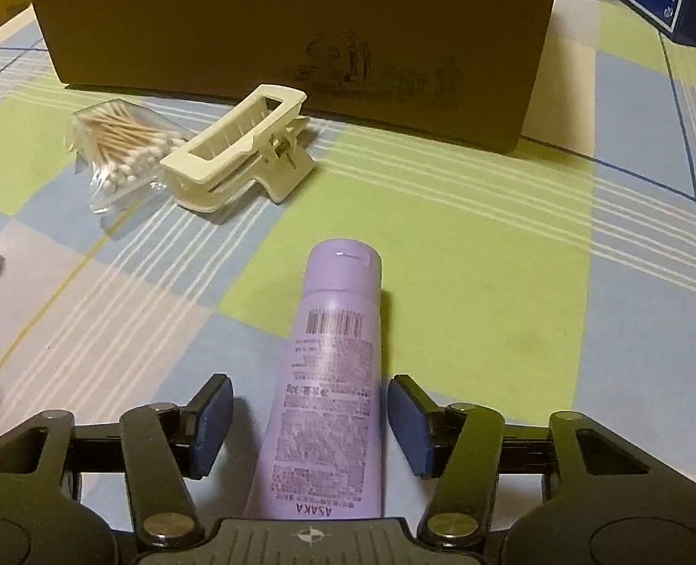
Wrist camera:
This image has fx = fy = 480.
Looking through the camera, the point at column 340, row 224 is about 222 mm away.
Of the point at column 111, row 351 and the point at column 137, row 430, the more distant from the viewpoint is the point at column 111, row 351.
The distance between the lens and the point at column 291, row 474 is 113 mm.
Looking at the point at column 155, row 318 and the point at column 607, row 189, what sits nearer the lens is the point at column 155, row 318.
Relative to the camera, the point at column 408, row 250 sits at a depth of 213 mm.
